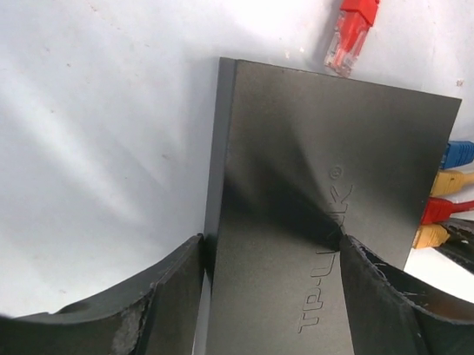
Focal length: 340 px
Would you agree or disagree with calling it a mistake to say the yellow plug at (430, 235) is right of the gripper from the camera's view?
disagree
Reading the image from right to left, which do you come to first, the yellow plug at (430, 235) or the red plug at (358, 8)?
the yellow plug
